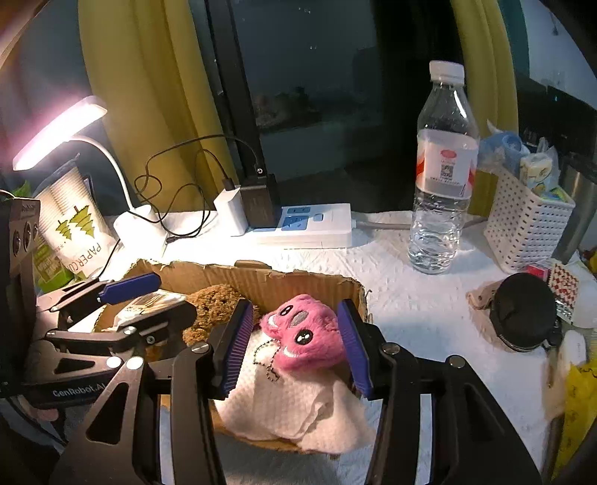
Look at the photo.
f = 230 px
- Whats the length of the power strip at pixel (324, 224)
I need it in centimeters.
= 14.1
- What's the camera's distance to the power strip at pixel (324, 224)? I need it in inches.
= 12.0
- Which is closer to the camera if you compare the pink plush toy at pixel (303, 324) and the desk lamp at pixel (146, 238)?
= pink plush toy
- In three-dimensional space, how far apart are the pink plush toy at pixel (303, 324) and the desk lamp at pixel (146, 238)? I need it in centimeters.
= 34.1
